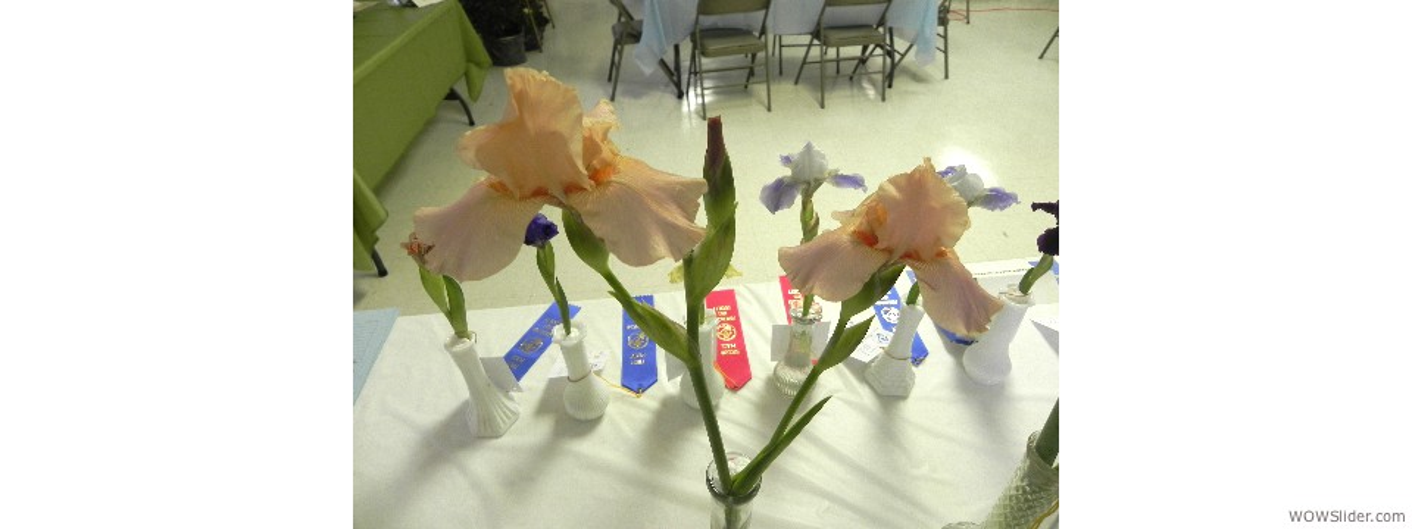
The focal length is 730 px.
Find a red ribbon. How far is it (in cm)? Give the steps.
Location: (730, 340)
Opposite edges: (721, 291), (739, 388)
Apparent span = sqrt((739 - 721)^2 + (388 - 291)^2) = 99 px
Physical span ≈ 11.1 cm
Distance = focal length * physical span / apparent span = 730 * 11.1 / 99 = 81.8 cm
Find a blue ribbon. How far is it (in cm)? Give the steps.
Location: (637, 354)
Opposite edges: (634, 297), (640, 393)
Apparent span = sqrt((640 - 634)^2 + (393 - 297)^2) = 96 px
Physical span ≈ 10.7 cm
Distance = focal length * physical span / apparent span = 730 * 10.7 / 96 = 81.4 cm
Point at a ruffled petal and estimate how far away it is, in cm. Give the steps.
Location: (643, 213)
Opposite edges: (565, 202), (705, 229)
Apparent span = sqrt((705 - 565)^2 + (229 - 202)^2) = 143 px
Physical span ≈ 7.3 cm
Distance = focal length * physical span / apparent span = 730 * 7.3 / 143 = 37.3 cm
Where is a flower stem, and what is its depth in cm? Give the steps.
Location: (705, 396)
Opposite edges: (687, 304), (725, 492)
Apparent span = sqrt((725 - 687)^2 + (492 - 304)^2) = 192 px
Physical span ≈ 12.4 cm
Distance = focal length * physical span / apparent span = 730 * 12.4 / 192 = 47.1 cm
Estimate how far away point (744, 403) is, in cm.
74.6
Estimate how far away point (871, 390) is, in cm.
75.7
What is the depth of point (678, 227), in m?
0.37
